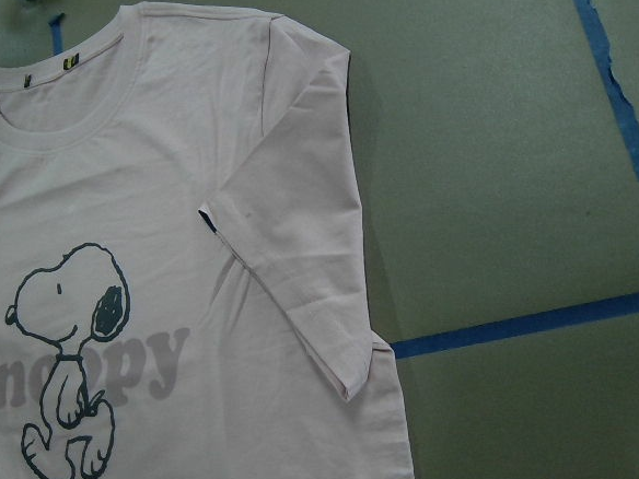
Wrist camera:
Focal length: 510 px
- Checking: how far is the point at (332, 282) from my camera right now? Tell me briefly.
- Relative to the camera, the point at (332, 282) sits at a depth of 0.32 m.
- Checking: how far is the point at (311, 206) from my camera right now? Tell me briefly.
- Relative to the camera, the point at (311, 206) sits at a depth of 0.34 m.
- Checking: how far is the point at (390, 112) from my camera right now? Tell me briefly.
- Relative to the camera, the point at (390, 112) sits at a depth of 0.33 m.
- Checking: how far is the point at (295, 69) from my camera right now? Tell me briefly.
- Relative to the camera, the point at (295, 69) sits at a depth of 0.36 m.
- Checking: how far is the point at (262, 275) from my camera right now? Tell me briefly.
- Relative to the camera, the point at (262, 275) sits at a depth of 0.34 m.
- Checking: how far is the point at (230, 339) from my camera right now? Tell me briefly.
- Relative to the camera, the point at (230, 339) sits at a depth of 0.34 m.
